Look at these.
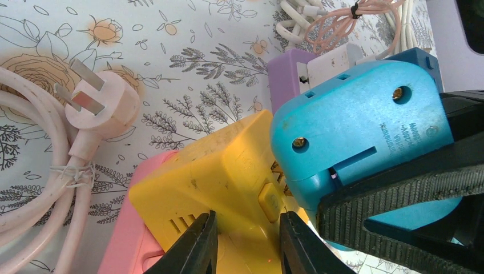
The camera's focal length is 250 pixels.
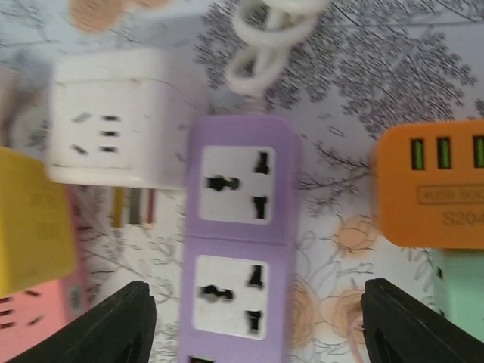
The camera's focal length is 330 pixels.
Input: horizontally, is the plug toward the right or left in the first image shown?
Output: left
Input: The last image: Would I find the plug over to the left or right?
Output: left
